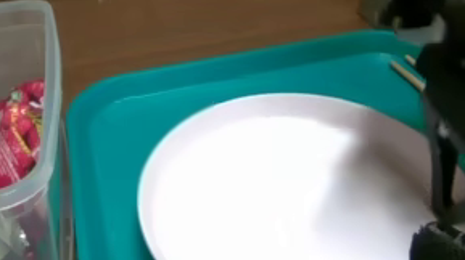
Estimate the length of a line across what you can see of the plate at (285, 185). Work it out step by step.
True size: about 15.7 cm
Opposite edges: (138, 217), (426, 222)
Size in the image = sqrt((426 - 138)^2 + (222 - 217)^2) = 288 px
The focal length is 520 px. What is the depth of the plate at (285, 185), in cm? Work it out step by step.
Distance from the camera = focal length * true size / size in the image = 520 * 15.7 / 288 = 28.3 cm
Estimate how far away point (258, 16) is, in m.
0.527
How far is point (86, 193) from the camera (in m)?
0.322
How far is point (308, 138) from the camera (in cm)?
34.2
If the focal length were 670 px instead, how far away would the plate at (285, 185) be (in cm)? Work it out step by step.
Distance from the camera = focal length * true size / size in the image = 670 * 15.7 / 288 = 36.5 cm
